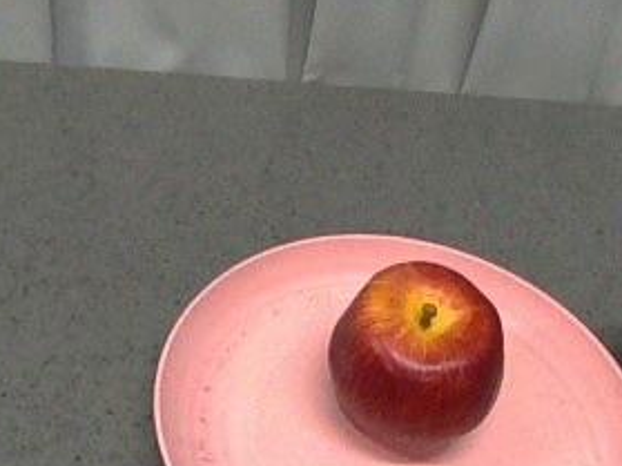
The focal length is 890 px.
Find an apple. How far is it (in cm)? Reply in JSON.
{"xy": [415, 346], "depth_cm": 38.2}
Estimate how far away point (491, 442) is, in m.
0.42
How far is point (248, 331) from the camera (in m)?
0.47
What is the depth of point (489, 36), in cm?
68.0
